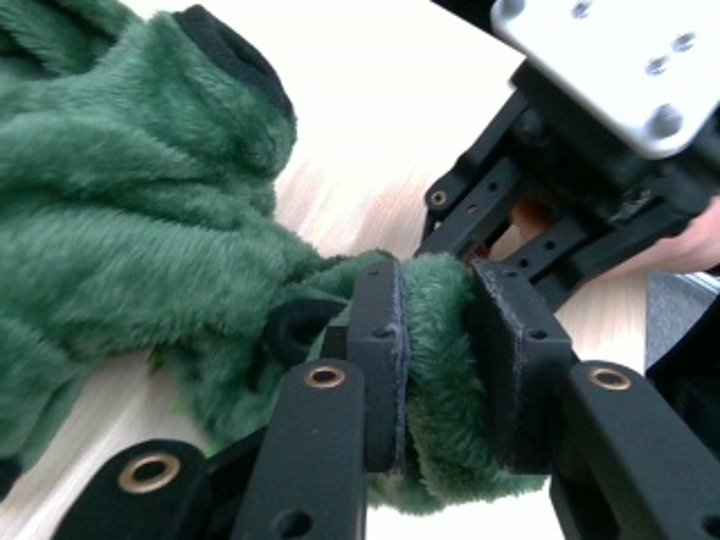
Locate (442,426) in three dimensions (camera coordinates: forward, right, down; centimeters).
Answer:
(9.1, 1.6, 2.9)

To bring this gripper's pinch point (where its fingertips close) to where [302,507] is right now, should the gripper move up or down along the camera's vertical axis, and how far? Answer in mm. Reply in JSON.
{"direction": "down", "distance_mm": 17}

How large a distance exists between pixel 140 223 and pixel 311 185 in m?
0.105

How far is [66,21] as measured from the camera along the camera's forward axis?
19.8cm

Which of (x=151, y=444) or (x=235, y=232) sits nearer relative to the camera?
(x=151, y=444)

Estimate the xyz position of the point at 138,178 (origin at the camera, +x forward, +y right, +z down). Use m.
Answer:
(0.153, -0.067, -0.028)

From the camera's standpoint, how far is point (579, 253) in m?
0.148

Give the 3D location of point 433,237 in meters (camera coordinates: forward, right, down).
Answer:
(0.169, 0.026, -0.011)

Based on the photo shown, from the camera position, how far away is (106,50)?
0.667ft

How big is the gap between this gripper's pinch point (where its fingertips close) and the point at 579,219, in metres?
0.071

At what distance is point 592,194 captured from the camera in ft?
0.486

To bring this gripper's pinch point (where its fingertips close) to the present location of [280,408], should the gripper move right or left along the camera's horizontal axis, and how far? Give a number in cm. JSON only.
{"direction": "left", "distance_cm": 2.8}

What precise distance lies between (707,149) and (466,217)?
0.073 meters

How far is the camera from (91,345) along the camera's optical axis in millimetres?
140

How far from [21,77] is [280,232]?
121mm

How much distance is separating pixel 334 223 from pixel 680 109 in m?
0.157

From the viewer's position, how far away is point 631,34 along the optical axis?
110mm

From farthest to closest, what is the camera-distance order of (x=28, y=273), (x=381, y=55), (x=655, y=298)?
(x=655, y=298)
(x=381, y=55)
(x=28, y=273)

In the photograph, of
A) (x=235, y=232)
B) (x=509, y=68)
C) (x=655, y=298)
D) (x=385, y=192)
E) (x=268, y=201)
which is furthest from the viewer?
(x=655, y=298)

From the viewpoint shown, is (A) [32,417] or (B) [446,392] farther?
(A) [32,417]

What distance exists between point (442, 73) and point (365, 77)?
6.0 cm

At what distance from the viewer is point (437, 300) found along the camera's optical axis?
0.335ft

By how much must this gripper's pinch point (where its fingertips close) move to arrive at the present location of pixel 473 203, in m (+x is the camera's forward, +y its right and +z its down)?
(0.054, 0.022, -0.030)

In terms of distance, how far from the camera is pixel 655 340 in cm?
120.7

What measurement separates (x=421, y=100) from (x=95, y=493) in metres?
0.294

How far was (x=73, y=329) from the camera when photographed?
0.136 metres

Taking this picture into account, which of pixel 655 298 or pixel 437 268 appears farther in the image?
pixel 655 298
